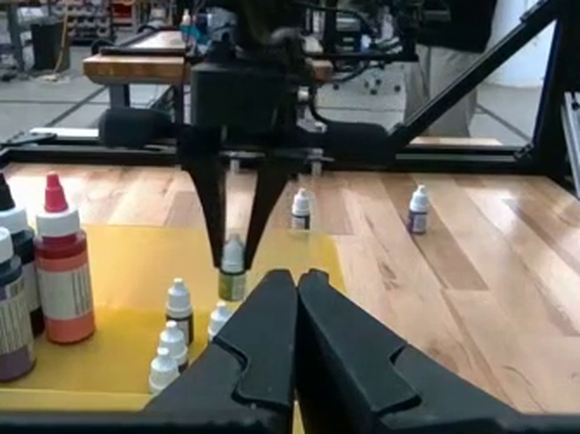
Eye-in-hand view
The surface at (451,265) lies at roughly 52 centimeters from the camera.
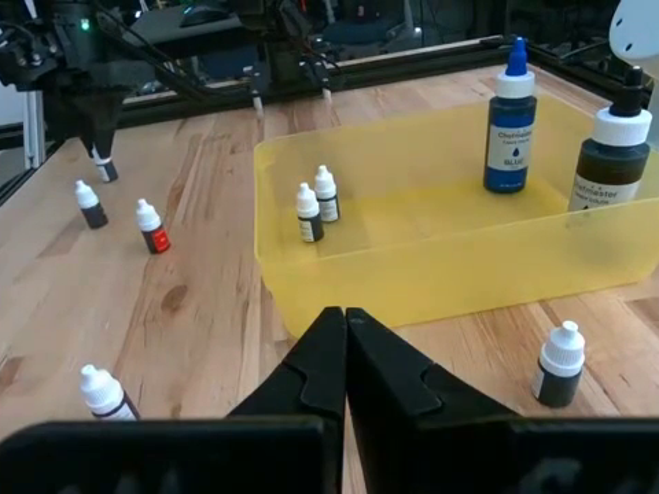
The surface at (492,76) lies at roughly 67 centimeters from the camera.
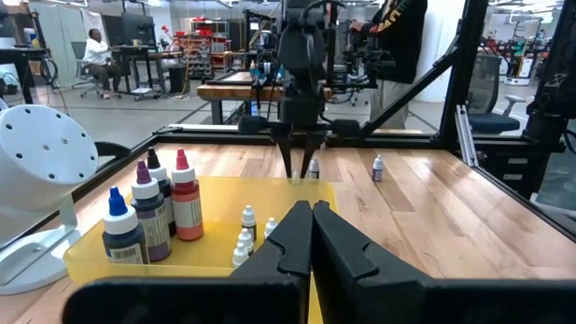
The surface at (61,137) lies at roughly 31 centimeters from the camera.
